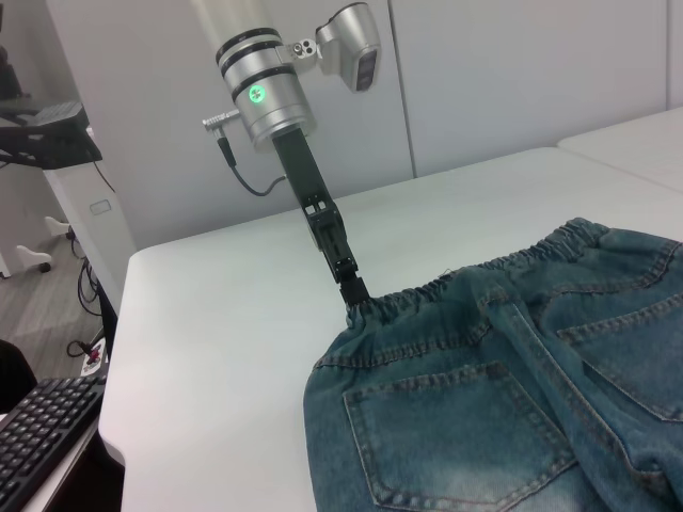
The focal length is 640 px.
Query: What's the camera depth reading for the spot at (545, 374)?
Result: 415 mm.
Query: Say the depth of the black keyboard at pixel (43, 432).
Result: The camera is 788 mm from the black keyboard at pixel (43, 432).
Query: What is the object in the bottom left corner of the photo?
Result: It is a black computer keyboard.
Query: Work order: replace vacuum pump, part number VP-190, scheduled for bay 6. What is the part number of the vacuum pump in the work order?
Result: The part number of the vacuum pump is VP-190.
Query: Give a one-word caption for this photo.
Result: Robotics
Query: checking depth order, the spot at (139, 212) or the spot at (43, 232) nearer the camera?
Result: It's the spot at (139, 212).
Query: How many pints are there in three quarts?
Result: There are six pints in three quarts.
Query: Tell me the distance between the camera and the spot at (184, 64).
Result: 786 mm or so.
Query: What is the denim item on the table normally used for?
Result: Wearing as clothing
